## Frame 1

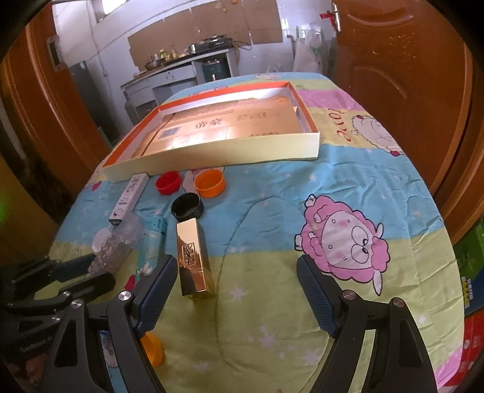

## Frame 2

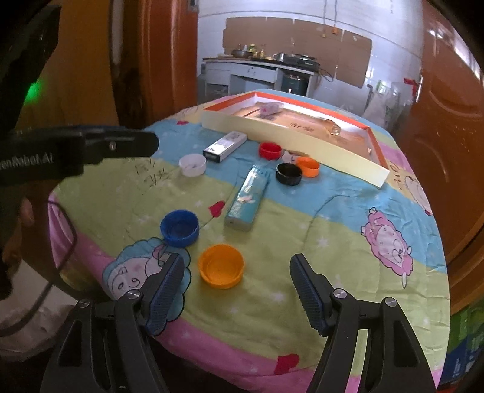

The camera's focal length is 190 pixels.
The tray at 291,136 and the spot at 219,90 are 205.0 centimeters apart.
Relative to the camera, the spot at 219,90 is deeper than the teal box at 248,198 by 166.9 centimeters.
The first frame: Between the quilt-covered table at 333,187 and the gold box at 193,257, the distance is 13.5 centimeters.
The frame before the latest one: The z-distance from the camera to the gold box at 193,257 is 12.4 centimeters.
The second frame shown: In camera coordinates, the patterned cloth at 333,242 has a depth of 14.6 centimeters.
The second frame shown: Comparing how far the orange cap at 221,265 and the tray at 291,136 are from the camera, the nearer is the orange cap.
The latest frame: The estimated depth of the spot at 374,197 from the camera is 19.4 centimeters.
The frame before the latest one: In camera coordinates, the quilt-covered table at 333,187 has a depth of 15.8 centimeters.
